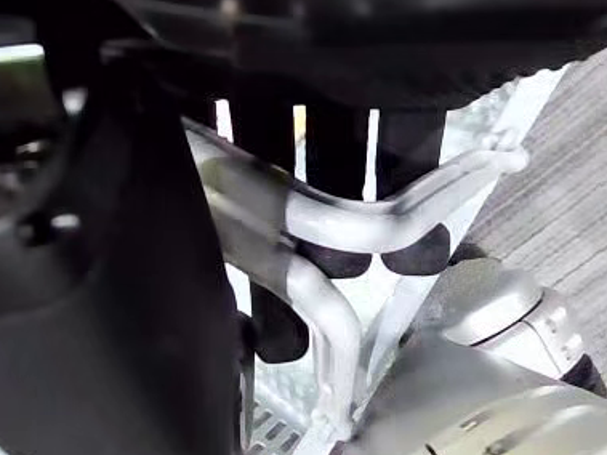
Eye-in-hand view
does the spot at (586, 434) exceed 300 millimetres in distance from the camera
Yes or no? No.
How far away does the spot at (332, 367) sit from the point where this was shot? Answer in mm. Approx. 107 millimetres.
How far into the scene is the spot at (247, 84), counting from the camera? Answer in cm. Approx. 6.1 centimetres.
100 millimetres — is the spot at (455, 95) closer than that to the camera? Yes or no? Yes.
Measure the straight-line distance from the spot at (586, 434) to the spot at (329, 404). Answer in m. Approx. 0.084 metres.
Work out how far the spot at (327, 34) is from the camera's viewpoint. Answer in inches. Approx. 1.9 inches.
